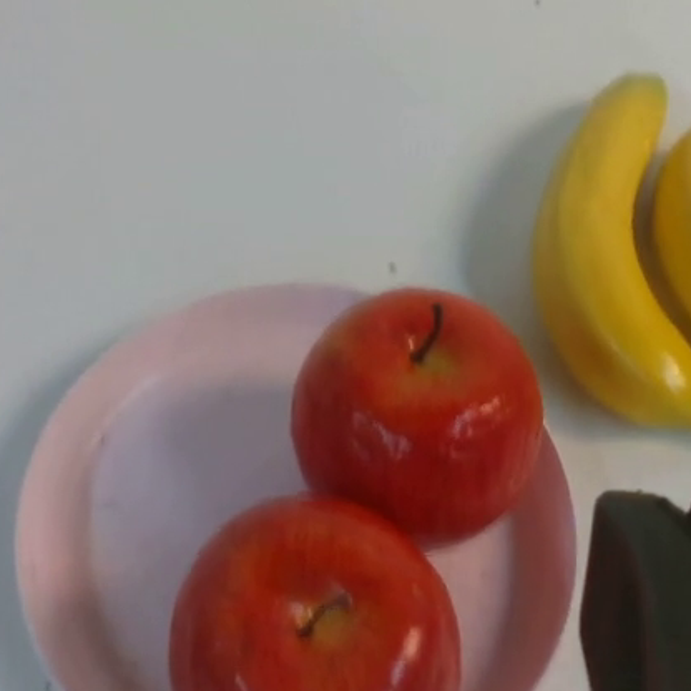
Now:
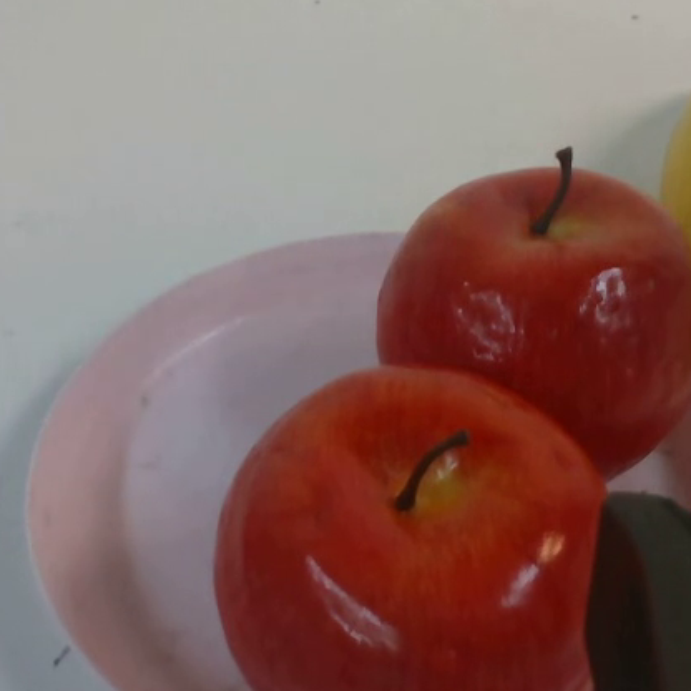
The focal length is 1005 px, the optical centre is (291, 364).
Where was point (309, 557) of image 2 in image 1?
[238, 679]
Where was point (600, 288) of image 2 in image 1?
[456, 430]
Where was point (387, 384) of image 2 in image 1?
[295, 533]
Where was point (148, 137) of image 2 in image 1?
[85, 142]
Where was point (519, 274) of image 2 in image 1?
[397, 416]
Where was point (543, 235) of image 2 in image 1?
[419, 368]
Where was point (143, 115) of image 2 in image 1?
[79, 114]
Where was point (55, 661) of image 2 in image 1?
[46, 681]
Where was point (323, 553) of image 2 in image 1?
[248, 678]
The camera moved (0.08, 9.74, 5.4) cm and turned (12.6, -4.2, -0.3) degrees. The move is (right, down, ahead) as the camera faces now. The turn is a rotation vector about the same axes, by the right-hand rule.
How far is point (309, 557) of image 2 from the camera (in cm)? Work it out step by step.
Match in image 1: (238, 679)
Lens distortion: small
Without the rotation = (238, 679) rotated by (-12.6, 4.2, 0.3) degrees = (308, 944)
Disparity in y = 944 - 557 = 387 px
Pixels from centre = 944 - 364 = 580 px
Depth = (focal length × move down - pixels from centre × move ahead) / disparity = (1005 × 9.74 - 580 × 5.4) / 387 = (9788.7 - 3132) / 387 = 6656.7 / 387 = 17.2 cm
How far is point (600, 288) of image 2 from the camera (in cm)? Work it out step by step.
Match in image 1: (456, 430)
Lens distortion: small
Without the rotation = (456, 430) rotated by (-12.6, 4.2, 0.3) degrees = (540, 663)
Disparity in y = 663 - 288 = 375 px
Pixels from centre = 663 - 364 = 299 px
Depth = (focal length × move down - pixels from centre × move ahead) / disparity = (1005 × 9.74 - 299 × 5.4) / 375 = (9788.7 - 1614.6) / 375 = 8174.1 / 375 = 21.8 cm
